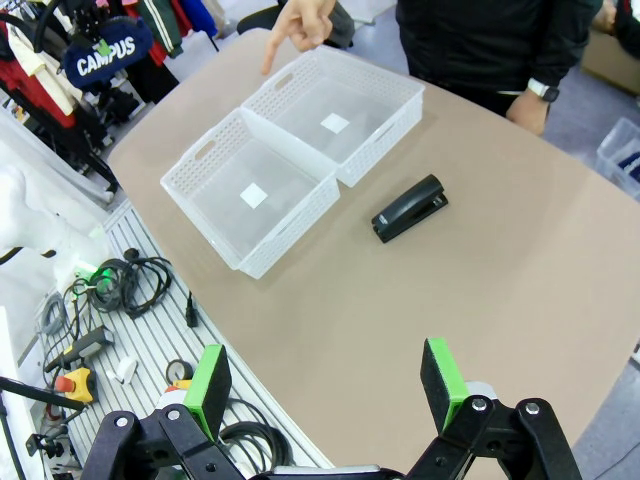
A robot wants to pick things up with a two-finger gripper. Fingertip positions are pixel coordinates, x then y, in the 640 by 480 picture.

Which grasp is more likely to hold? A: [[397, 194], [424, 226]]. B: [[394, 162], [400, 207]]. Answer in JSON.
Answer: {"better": "A", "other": "finger_hits_object"}

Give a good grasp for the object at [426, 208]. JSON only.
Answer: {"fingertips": [[407, 186], [414, 236]]}

